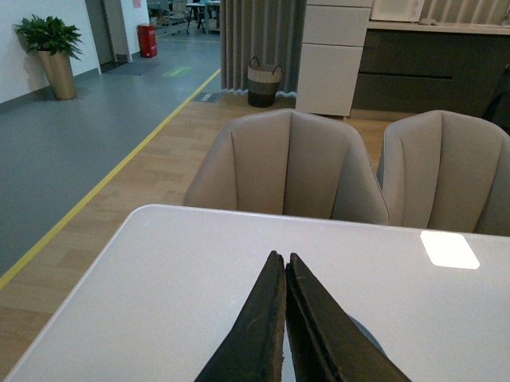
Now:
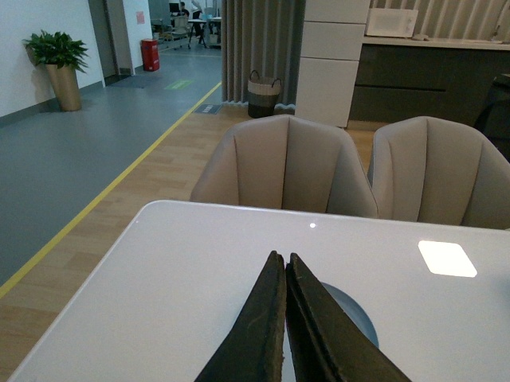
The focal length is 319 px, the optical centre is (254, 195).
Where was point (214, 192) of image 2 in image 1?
[210, 195]
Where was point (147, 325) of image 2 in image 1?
[131, 355]
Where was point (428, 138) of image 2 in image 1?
[443, 134]
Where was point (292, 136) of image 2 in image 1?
[295, 133]
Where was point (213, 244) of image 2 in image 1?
[208, 255]
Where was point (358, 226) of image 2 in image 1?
[367, 233]
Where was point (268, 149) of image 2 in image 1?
[269, 147]
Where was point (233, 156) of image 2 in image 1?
[230, 155]
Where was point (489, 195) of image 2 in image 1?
[508, 196]
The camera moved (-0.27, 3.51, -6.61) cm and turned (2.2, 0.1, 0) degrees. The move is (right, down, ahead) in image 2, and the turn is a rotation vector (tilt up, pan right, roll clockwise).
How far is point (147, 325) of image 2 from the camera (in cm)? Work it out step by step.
Match in image 1: (131, 355)
Lens distortion: small
With the camera's turn undone = (131, 355) rotated by (-2.2, -0.1, 0) degrees = (128, 371)
Parallax in y = 371 - 325 = 46 px
Pixels from centre = 371 - 195 = 176 px
Depth = (focal length × move down - pixels from centre × move ahead) / parallax = (319 × 3.51 - 176 × (-6.61)) / 46 = (1119.69 - (-1163.36)) / 46 = 2283.05 / 46 = 49.6 cm
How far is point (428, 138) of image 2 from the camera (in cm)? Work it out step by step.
Match in image 1: (443, 134)
Lens distortion: small
With the camera's turn undone = (443, 134) rotated by (-2.2, -0.1, 0) degrees = (441, 147)
Parallax in x = 441 - 428 = 13 px
Pixels from centre = 441 - 254 = 187 px
Depth = (focal length × move right - pixels from centre × move ahead) / parallax = (319 × (-0.27) - 187 × (-6.61)) / 13 = (-86.13 - (-1236.07)) / 13 = 1149.94 / 13 = 88.5 cm
